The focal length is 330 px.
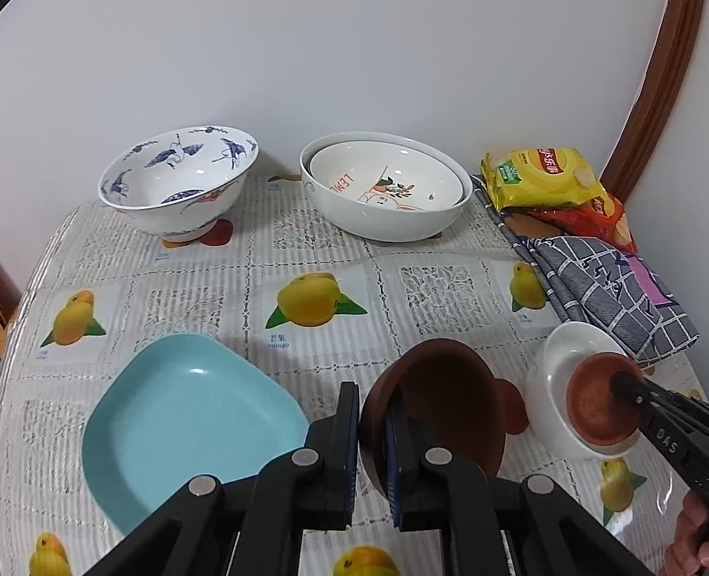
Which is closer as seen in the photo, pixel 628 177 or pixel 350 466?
pixel 350 466

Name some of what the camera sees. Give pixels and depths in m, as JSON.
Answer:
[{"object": "tablecloth", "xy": [319, 252], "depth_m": 0.341}, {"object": "dark brown bowl", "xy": [443, 408], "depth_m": 0.128}, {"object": "terracotta bowl", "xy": [600, 403], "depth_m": 0.192}, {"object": "light blue square plate", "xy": [189, 419], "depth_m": 0.193}, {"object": "white bowl", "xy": [556, 364], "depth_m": 0.239}, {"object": "blue-and-white patterned bowl", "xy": [178, 181], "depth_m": 0.362}]

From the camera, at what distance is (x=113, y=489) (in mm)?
143

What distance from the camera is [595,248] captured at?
13.89 inches

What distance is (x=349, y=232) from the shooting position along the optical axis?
1.121 feet

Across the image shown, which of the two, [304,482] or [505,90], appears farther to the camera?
[505,90]

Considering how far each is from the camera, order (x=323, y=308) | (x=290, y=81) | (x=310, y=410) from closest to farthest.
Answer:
(x=310, y=410) → (x=323, y=308) → (x=290, y=81)

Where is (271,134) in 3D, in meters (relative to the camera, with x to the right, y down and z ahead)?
(-0.111, -0.204, 0.398)

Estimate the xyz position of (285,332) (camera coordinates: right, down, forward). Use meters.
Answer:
(-0.057, 0.036, 0.268)

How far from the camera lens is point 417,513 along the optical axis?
0.060 metres

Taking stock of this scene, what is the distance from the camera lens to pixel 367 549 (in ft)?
0.540

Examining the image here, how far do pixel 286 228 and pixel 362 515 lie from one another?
289 millimetres

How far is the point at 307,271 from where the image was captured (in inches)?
12.62

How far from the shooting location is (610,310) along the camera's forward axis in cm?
26.4

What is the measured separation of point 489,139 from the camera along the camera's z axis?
462 mm

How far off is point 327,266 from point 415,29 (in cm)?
32.5

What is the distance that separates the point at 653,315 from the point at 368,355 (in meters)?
0.396

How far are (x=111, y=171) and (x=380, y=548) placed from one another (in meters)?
0.431
